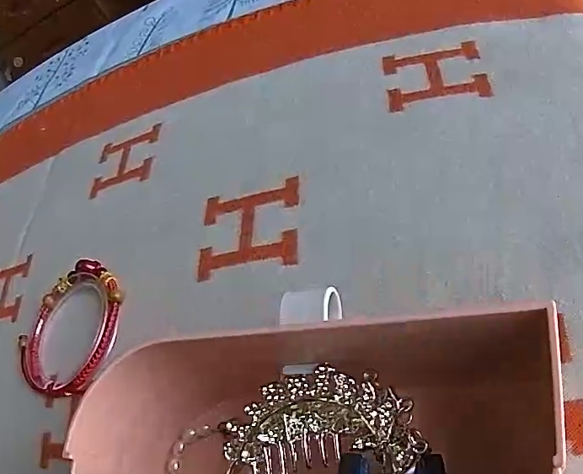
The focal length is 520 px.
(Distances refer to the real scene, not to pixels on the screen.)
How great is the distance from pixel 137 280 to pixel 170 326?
0.035 m

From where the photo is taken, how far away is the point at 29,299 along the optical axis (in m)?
0.263

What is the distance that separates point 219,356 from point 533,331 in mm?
80

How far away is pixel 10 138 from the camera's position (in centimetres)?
41.2

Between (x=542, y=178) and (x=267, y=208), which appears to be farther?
(x=267, y=208)

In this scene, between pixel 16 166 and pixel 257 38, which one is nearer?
pixel 257 38

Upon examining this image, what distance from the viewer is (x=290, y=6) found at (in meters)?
0.319

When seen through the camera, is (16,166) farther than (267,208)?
Yes

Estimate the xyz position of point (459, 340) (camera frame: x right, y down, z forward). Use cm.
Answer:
(3.8, 2.3, 11.2)

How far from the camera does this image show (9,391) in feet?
0.760

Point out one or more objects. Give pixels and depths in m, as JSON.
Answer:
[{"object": "salmon-pink rounded plastic tray", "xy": [517, 408], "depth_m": 0.123}, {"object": "ornate gold metal hair comb", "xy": [323, 421], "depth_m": 0.134}]

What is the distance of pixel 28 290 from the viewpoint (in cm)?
26.8

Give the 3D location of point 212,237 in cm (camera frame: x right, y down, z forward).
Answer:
(-3.4, 0.0, 22.1)

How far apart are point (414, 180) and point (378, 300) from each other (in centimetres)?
5.2

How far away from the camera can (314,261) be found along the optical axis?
19.1cm

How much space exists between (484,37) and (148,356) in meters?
0.208

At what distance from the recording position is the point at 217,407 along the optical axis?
162mm

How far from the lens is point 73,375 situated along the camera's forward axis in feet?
0.703
